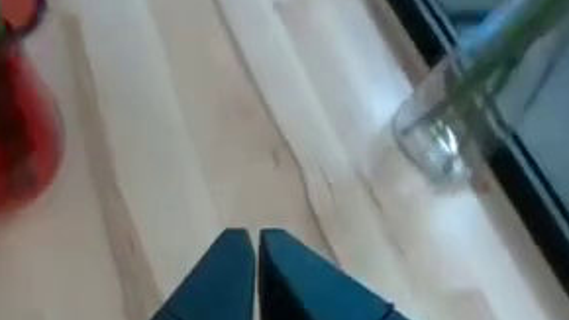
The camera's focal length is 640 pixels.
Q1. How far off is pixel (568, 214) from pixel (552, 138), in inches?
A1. 62.7

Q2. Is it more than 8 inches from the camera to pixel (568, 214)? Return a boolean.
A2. True

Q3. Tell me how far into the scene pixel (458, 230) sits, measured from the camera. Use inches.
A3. 14.5

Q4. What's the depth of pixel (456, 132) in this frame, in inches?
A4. 14.5

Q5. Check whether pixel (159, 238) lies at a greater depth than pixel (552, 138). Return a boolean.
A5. False

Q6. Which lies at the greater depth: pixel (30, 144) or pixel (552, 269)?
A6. pixel (552, 269)

